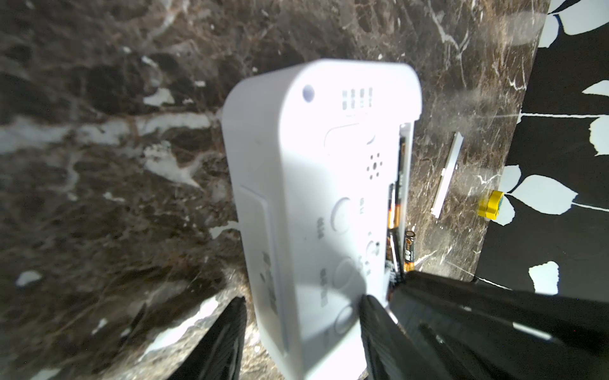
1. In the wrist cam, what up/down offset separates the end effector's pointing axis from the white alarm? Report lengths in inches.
Looking through the wrist camera, the vertical separation between the gripper's forward line and the white alarm is 3.0 inches up.
